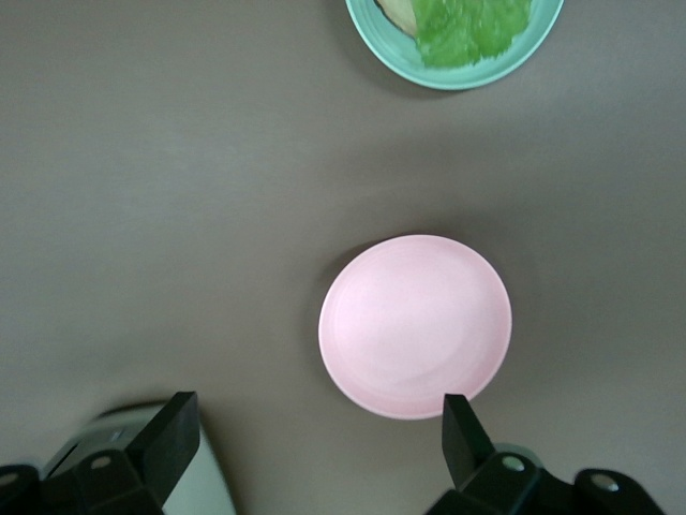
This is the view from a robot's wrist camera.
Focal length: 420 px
Prompt: From the tips of the fingers, how far forward along the approach axis is the pink plate at (416, 325)?
A. 56.9 centimeters
B. 27.8 centimeters
C. 13.6 centimeters
Response: B

Prompt: For this frame, decide whether the end effector is aligned with the pink plate at (416, 325) to within 4 centimeters.
A. No
B. Yes
Response: A

